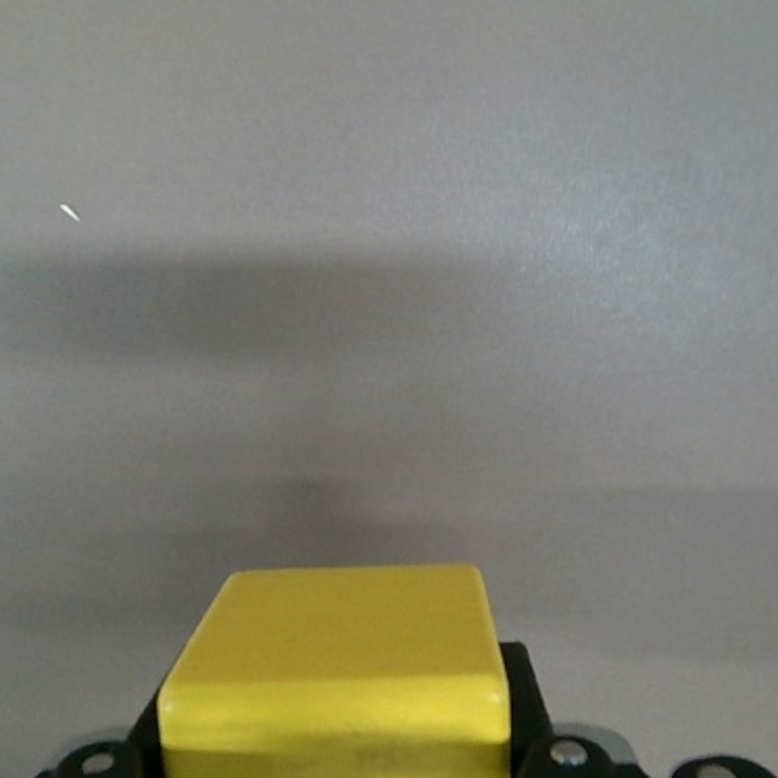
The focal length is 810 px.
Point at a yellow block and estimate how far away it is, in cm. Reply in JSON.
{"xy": [334, 697], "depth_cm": 11.9}
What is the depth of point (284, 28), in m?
0.233
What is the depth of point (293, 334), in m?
0.244
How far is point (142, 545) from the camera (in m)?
0.254
